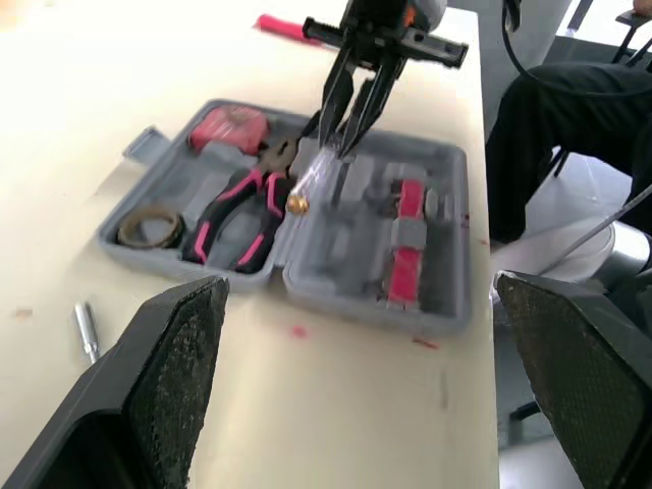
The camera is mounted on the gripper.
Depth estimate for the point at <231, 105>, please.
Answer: ~14.5 in
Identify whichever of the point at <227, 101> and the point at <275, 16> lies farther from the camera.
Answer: The point at <275, 16>
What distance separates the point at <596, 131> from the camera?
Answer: ~34.4 in
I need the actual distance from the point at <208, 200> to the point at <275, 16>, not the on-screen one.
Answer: ~16.8 in
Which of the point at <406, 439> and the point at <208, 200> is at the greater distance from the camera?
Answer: The point at <208, 200>
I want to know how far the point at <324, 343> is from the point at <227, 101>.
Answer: ~10.0 in
